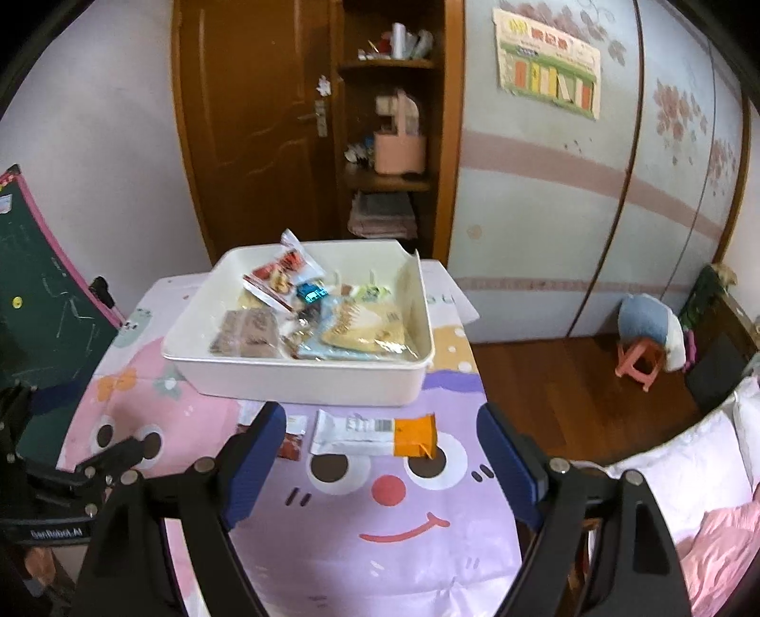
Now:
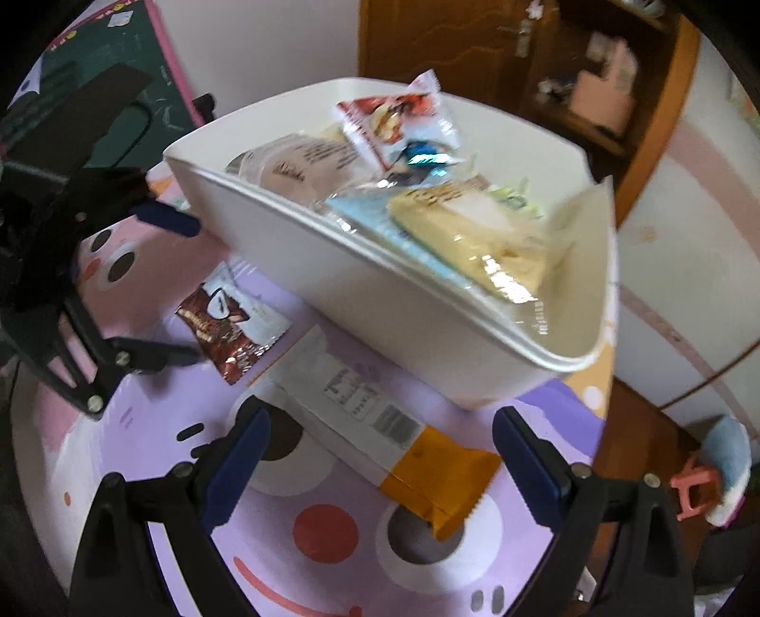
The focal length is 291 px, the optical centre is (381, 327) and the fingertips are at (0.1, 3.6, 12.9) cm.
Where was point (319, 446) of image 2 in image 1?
[358, 455]
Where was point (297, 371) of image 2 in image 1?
[328, 431]
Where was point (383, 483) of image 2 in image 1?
[394, 451]
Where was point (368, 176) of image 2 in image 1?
[283, 318]
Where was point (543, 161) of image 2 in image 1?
[377, 257]
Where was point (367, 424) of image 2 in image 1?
[372, 431]
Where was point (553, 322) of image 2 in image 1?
[418, 349]
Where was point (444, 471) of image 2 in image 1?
[415, 431]
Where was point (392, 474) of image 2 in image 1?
[395, 445]
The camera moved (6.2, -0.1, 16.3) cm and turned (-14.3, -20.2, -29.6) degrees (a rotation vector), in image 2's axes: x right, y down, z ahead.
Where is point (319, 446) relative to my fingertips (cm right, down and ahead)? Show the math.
In image 1: (358, 455)
Lens distortion: too large to triangulate
Depth by eye ≈ 13.9 cm
Right of the camera ≈ -3.2 cm
Down from the camera ≈ 6.1 cm
From the fingertips = (right, down, depth) − fingertips = (-3.2, 6.1, 13.9) − (0.1, 3.6, 12.9) = (-3.3, 2.5, 1.0) cm
Between the fingers? no
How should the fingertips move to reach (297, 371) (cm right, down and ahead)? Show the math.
In image 1: (328, 431)
Lens distortion: too large to triangulate
Depth by eye ≈ 14.3 cm
Right of the camera ≈ -4.3 cm
Down from the camera ≈ 2.3 cm
From the fingertips = (right, down, depth) − fingertips = (-4.3, 2.3, 14.3) − (0.1, 3.6, 12.9) = (-4.4, -1.3, 1.4) cm
Between the fingers? no
